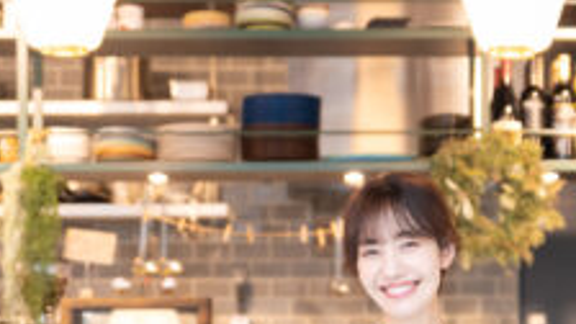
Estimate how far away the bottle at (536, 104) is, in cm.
488.9
